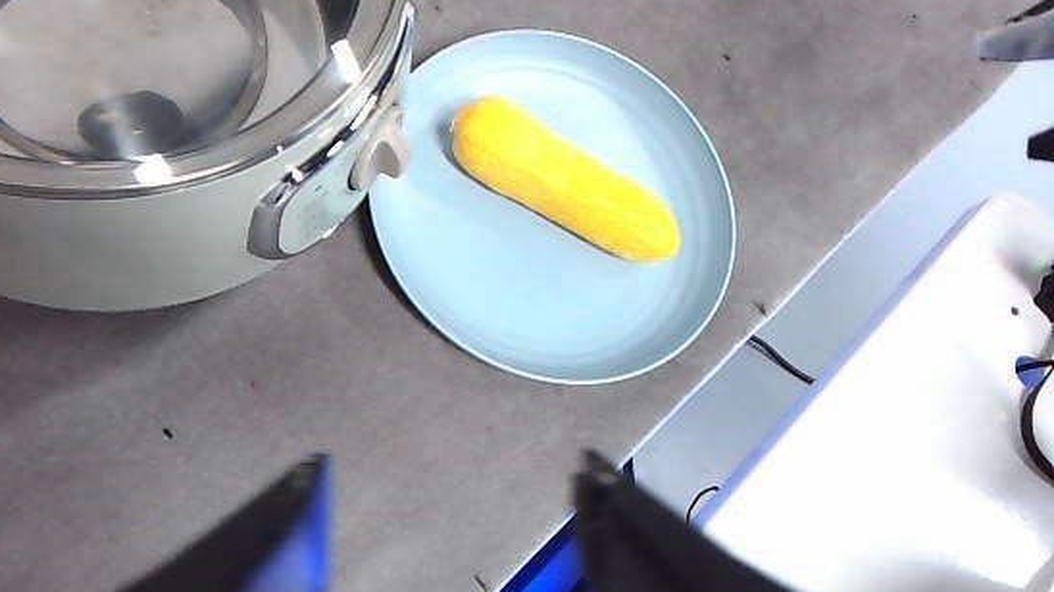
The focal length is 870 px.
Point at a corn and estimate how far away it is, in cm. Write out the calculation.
Location: (504, 148)
Endpoints: (456, 115), (670, 254)
Size in the image = √((670 - 456)² + (254 - 115)²) = 255 px
Actual size ≈ 13.3 cm
Depth = focal length · actual size / size in the image = 870 · 13.3 / 255 = 45.4 cm
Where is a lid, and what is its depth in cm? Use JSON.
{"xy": [39, 49], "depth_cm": 38.0}
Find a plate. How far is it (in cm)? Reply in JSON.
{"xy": [526, 295], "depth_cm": 44.8}
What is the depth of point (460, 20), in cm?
49.8
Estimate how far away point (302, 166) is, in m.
0.32
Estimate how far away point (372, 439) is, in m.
0.41
